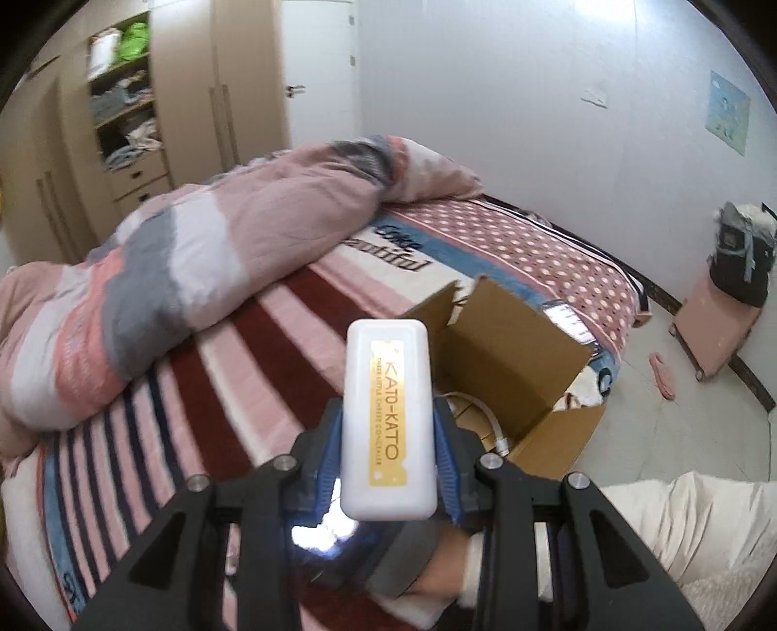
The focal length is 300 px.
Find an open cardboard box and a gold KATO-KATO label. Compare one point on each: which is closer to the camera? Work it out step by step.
Open cardboard box: pixel (515, 379), depth ≈ 30.4 cm
Gold KATO-KATO label: pixel (387, 418), depth ≈ 10.9 cm
Compare the depths: 10.9 < 30.4
Answer: gold KATO-KATO label
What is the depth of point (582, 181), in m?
1.356
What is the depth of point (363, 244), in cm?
69.3
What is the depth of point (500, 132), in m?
1.585
